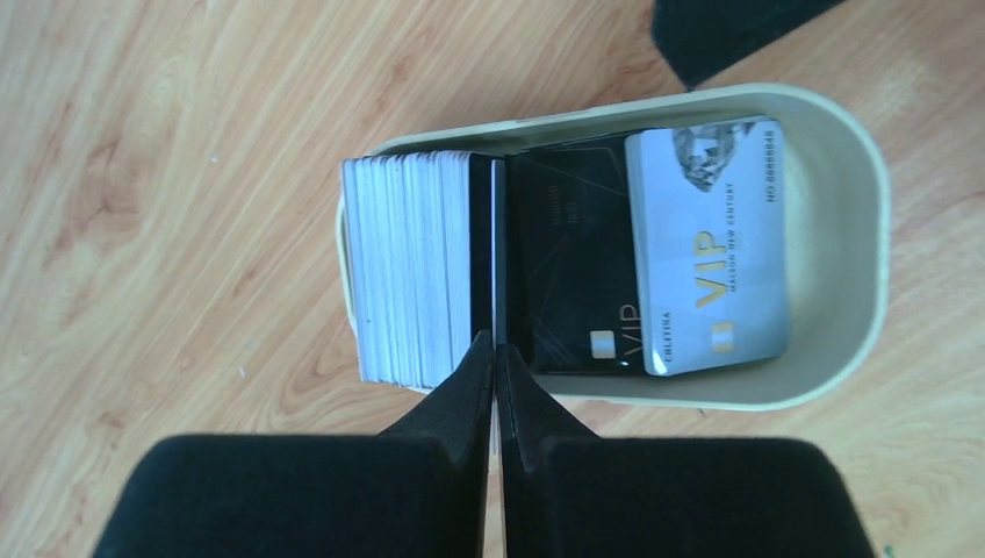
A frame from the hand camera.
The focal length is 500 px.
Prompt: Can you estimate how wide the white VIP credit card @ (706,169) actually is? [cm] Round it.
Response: 5 cm wide.

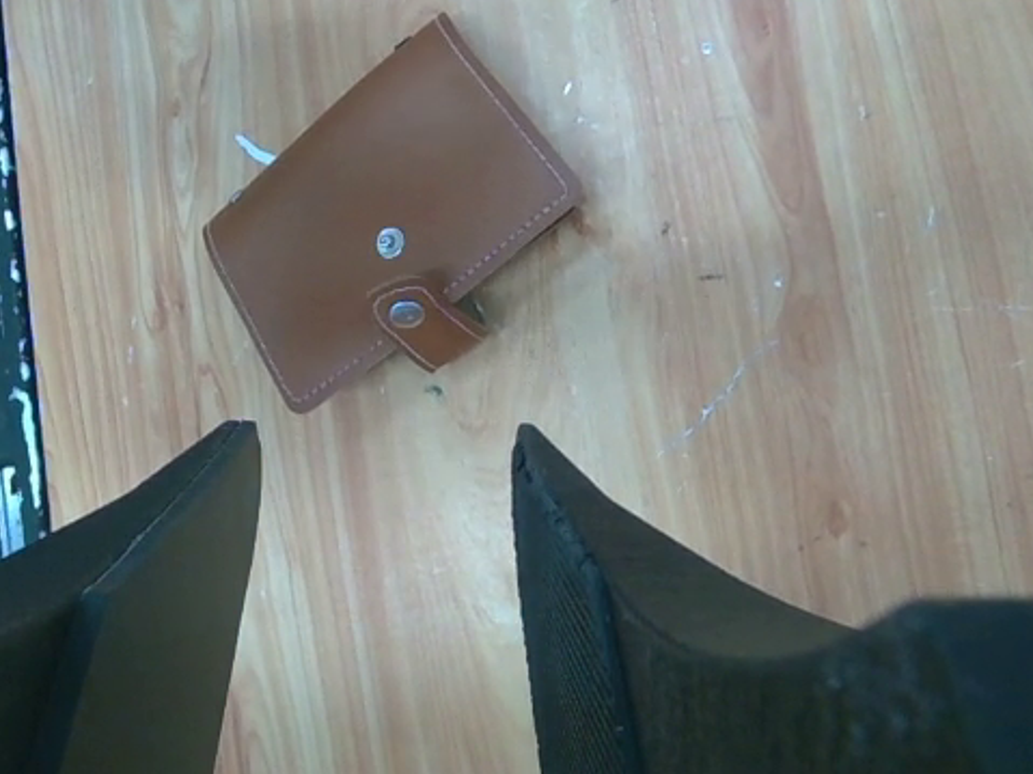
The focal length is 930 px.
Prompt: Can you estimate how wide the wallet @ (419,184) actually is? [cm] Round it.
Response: 10 cm wide.

